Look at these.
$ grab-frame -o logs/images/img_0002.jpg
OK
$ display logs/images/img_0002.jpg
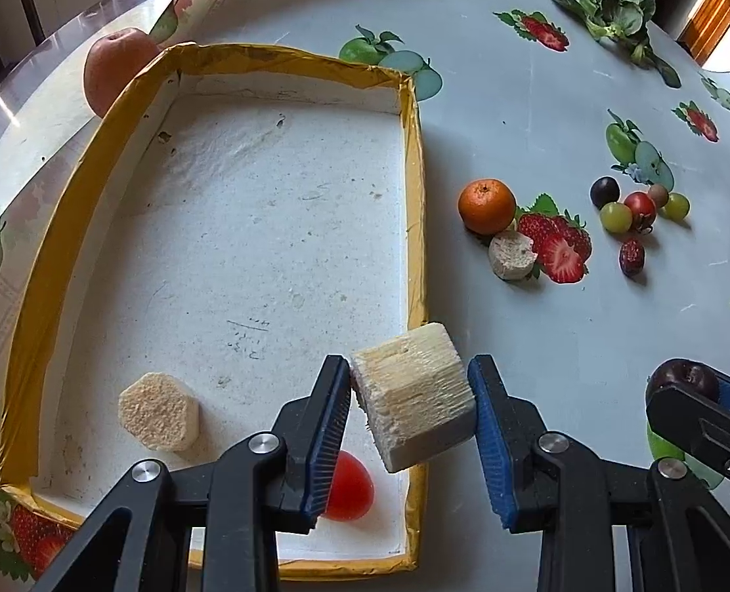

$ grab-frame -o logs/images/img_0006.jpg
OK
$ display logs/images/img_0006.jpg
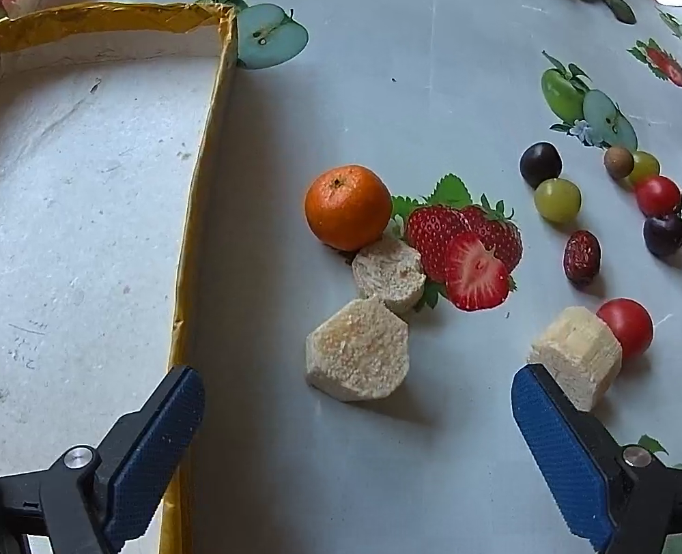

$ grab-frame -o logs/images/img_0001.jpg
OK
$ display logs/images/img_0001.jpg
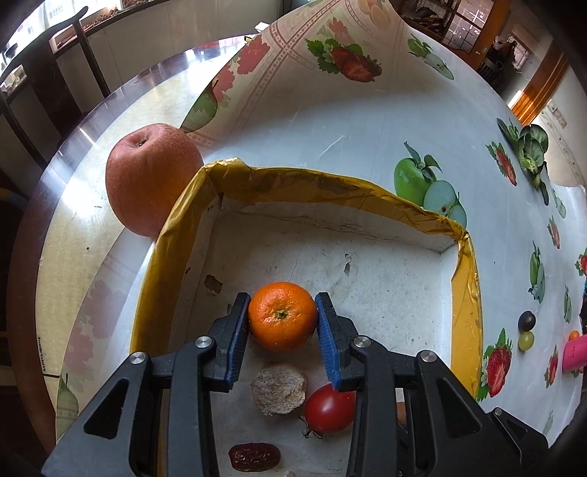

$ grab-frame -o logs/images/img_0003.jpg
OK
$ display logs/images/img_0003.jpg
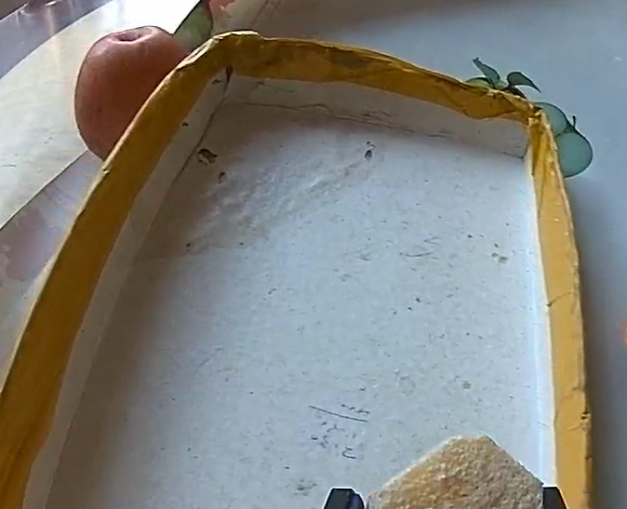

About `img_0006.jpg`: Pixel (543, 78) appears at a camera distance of 24.9 centimetres.
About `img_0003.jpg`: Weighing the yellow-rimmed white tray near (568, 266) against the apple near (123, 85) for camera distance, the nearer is the yellow-rimmed white tray.
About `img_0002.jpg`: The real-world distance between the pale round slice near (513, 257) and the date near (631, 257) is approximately 10.0 centimetres.
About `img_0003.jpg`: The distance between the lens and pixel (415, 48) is 35.6 centimetres.
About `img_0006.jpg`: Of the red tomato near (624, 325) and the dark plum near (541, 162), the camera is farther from the dark plum.
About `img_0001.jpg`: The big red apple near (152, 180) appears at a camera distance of 10.2 centimetres.
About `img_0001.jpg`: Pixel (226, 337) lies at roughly 8.3 centimetres from the camera.
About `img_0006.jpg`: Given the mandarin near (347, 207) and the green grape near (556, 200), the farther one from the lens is the green grape.
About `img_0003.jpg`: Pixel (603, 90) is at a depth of 34.0 centimetres.
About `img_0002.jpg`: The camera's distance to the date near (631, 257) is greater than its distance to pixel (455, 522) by 6.8 centimetres.
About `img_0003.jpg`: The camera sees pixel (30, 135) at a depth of 37.1 centimetres.
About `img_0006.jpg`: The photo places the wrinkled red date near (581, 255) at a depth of 18.0 centimetres.
